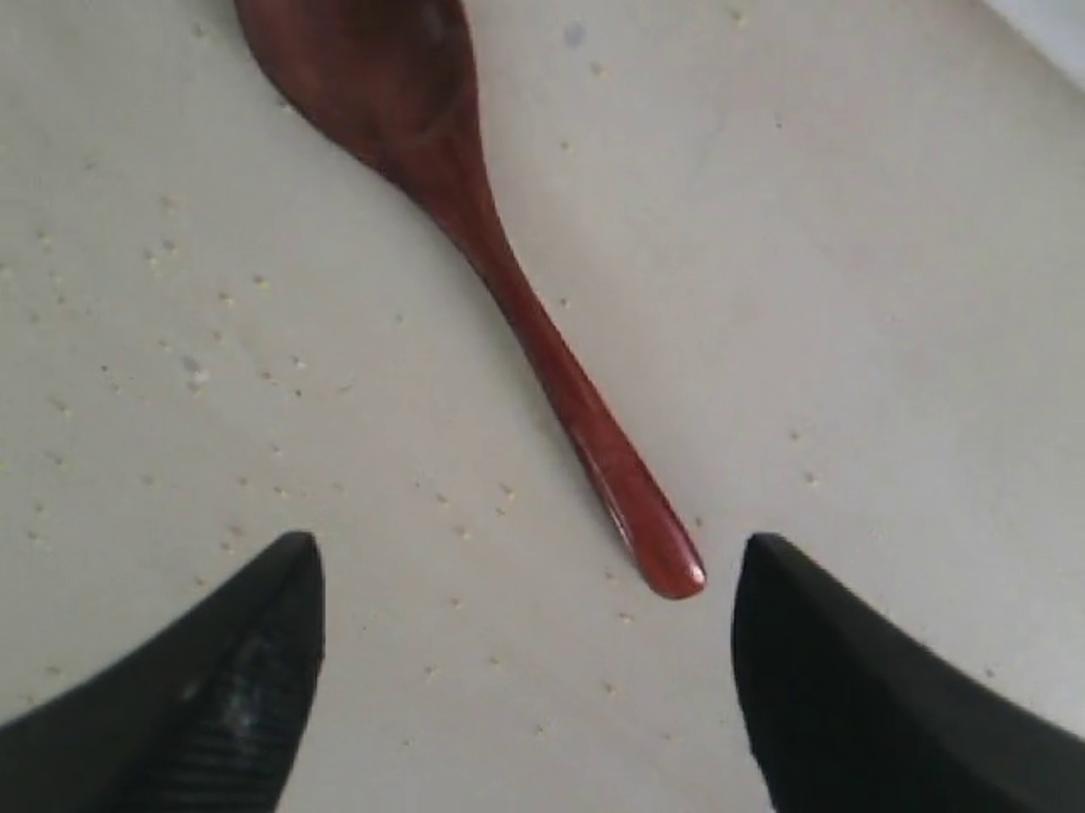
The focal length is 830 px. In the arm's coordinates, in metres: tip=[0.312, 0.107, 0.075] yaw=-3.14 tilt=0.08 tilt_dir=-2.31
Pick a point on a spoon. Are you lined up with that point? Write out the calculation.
Spoon: pixel (378, 71)
Where the gripper would land: (514, 403)
Gap right in the image ≈ -0.029 m
Gap up in the image ≈ 0.073 m
Image right, in the arm's axes = (cos(yaw), sin(yaw)) = (cos(-3.14), sin(-3.14)) = (-1.000, -0.002)
Image up, in the arm's axes = (-sin(yaw), cos(yaw)) = (0.002, -1.000)
Move = gap right × image right + gap up × image up = -0.029 × (-1.000, -0.002) + 0.073 × (0.002, -1.000) = (0.029, -0.073) m
Target = tip + move = (0.312, 0.107) + (0.029, -0.073) = (0.341, 0.034) m
Length of the move = √(0.029² + (-0.073)²) = 0.079 m
Lined up (within 0.02 m)? 0.079 ≥ 0.02, so no
